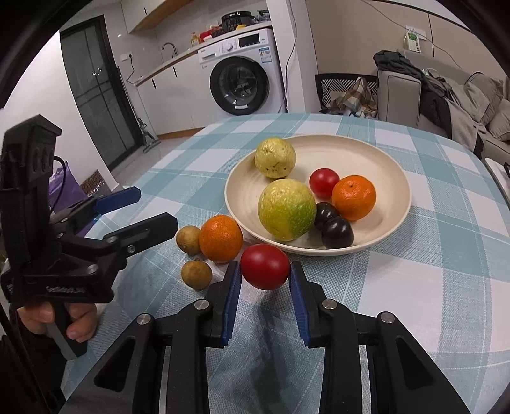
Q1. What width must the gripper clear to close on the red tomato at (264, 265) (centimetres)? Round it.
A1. The width across the red tomato at (264, 265) works out to 3 centimetres.

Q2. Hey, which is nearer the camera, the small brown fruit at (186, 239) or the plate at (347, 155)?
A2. Of the small brown fruit at (186, 239) and the plate at (347, 155), the one in front from the camera's view is the small brown fruit.

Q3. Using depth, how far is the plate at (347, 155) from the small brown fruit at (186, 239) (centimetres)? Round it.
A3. The segment joining the plate at (347, 155) and the small brown fruit at (186, 239) has a length of 22 centimetres.

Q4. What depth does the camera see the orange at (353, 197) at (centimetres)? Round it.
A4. In this image, the depth of the orange at (353, 197) is roughly 15 centimetres.

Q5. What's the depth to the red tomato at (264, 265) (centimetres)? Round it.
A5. The red tomato at (264, 265) has a depth from the camera of 11 centimetres.

